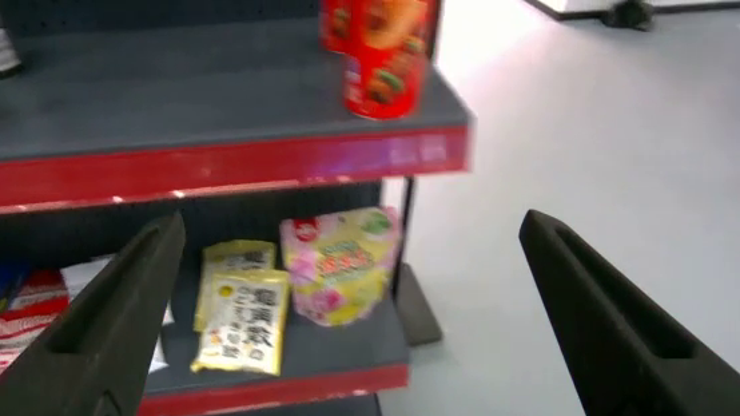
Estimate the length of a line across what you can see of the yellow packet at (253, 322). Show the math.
Actual span ≈ 11.6 cm
Edges: (211, 318), (283, 326)
Apparent span = √((283 - 211)² + (326 - 318)²) = 72 px
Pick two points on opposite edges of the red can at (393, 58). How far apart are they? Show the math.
Actual span ≈ 6.8 cm
Edges: (348, 54), (428, 61)
Apparent span = √((428 - 348)² + (61 - 54)²) = 80 px
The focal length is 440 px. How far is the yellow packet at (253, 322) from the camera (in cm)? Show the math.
Distance from the camera = focal length · actual span / apparent span = 440 · 11.6 / 72 = 70.9 cm
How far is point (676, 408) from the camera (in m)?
0.072
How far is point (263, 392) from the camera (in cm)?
67.9
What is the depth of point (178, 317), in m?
0.741
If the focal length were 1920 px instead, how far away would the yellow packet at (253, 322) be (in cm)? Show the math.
Distance from the camera = focal length · actual span / apparent span = 1920 · 11.6 / 72 = 309.3 cm
